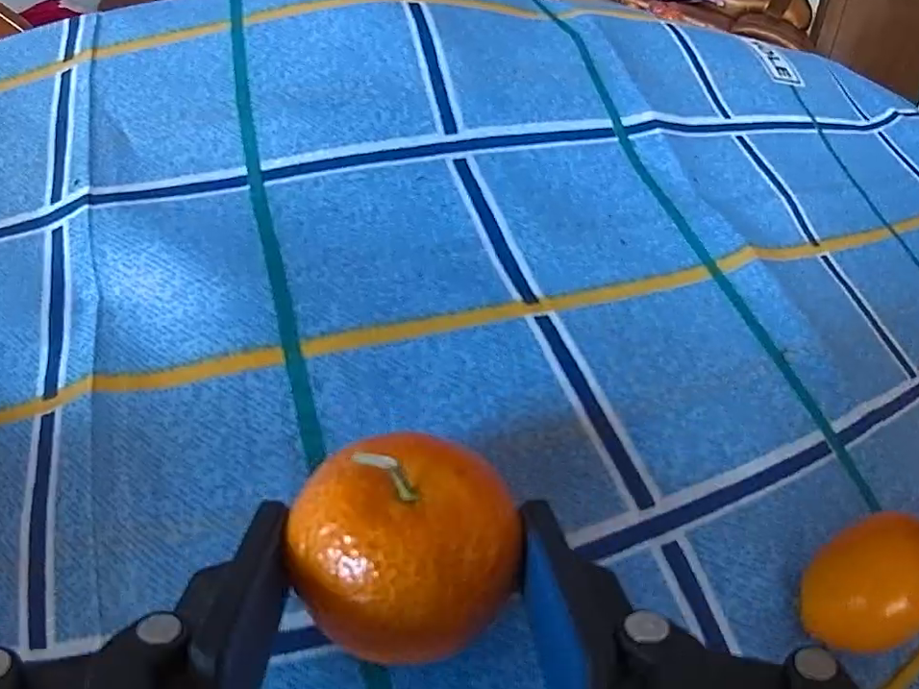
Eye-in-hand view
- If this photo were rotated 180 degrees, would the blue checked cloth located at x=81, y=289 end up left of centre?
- no
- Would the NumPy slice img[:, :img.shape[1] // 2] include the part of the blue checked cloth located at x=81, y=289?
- yes
